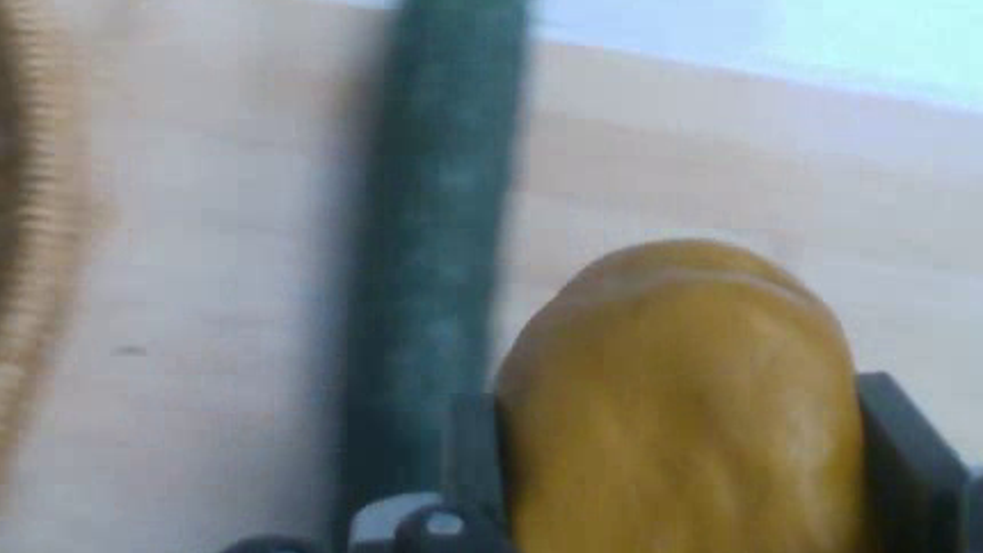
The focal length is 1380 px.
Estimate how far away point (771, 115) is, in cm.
38.8
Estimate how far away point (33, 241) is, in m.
0.32
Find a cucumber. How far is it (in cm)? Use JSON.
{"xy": [444, 131], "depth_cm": 35.1}
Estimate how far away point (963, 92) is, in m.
0.39
